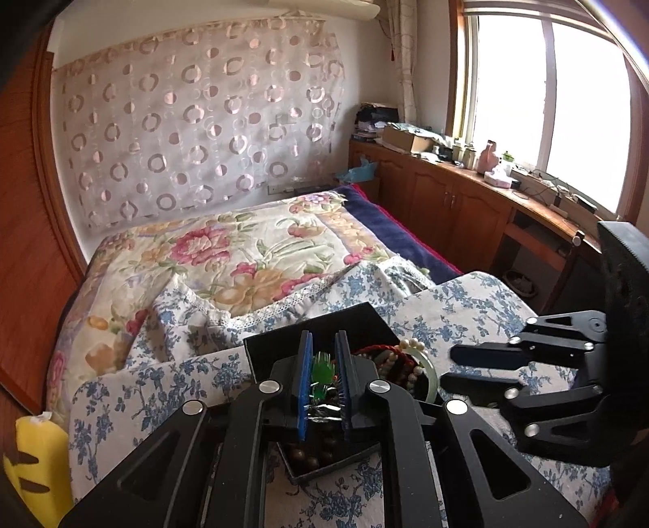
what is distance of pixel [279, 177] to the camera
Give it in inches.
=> 75.5 in
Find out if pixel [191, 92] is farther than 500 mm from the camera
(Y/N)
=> Y
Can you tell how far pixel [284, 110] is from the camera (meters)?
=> 1.594 m
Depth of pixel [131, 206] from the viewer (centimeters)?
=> 144.7 cm
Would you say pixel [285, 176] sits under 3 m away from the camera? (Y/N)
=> Y
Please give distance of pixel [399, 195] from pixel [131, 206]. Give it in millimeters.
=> 2041 mm
